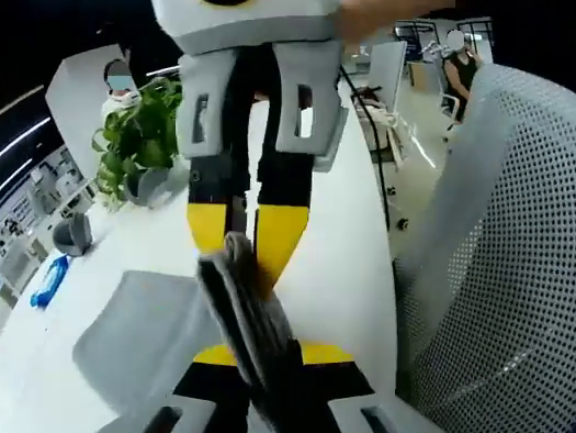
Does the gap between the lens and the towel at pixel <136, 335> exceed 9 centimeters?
yes

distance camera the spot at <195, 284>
25.2 centimeters

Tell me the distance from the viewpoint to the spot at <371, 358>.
14.3 centimeters

